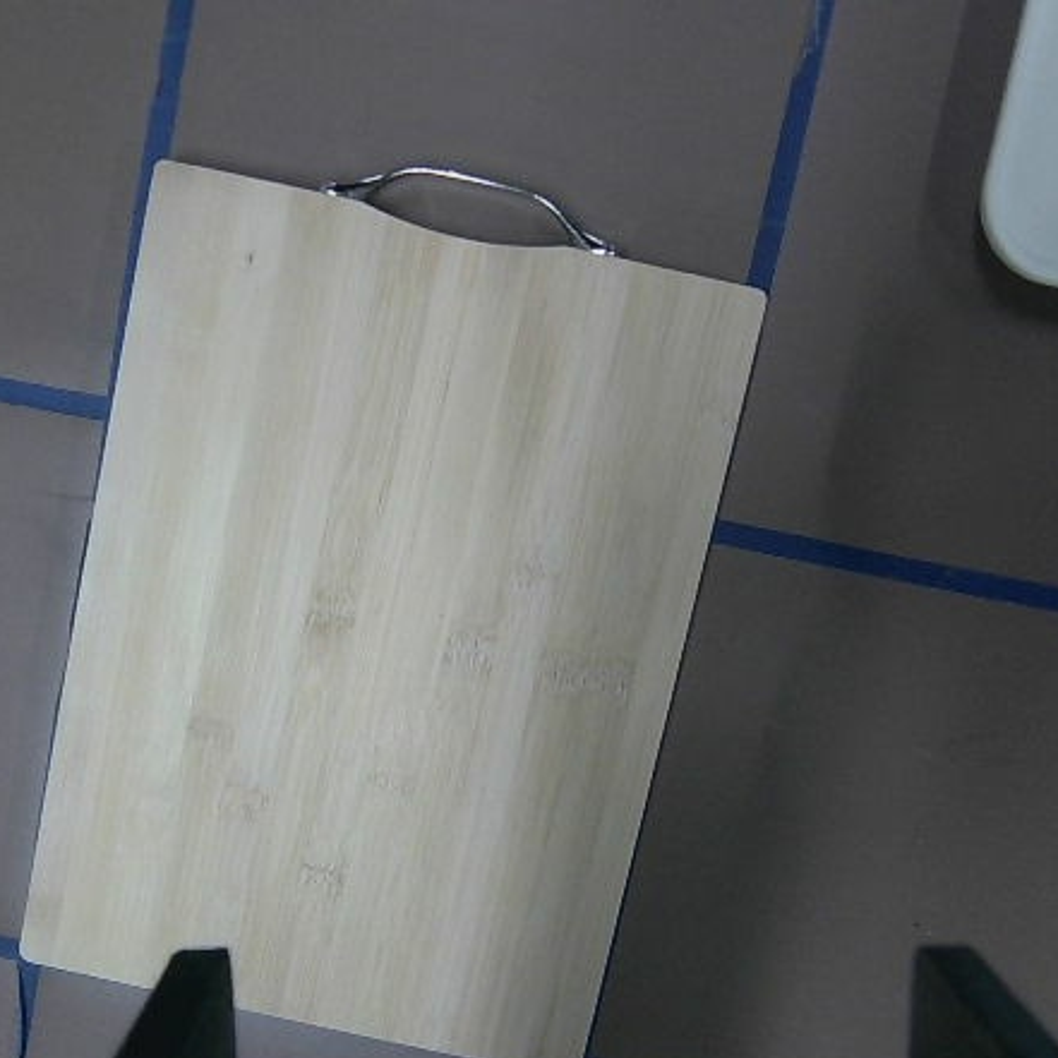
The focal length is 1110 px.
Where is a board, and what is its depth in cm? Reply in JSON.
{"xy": [413, 461], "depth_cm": 43.9}
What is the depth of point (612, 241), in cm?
43.6
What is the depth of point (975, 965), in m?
0.137
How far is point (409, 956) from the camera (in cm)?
46.2
